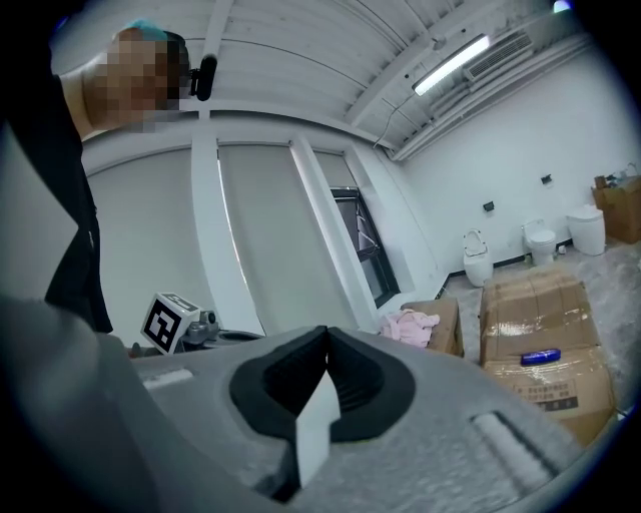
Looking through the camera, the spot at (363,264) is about 191 centimetres away.
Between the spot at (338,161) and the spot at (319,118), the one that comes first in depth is the spot at (319,118).
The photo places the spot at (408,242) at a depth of 189 centimetres.
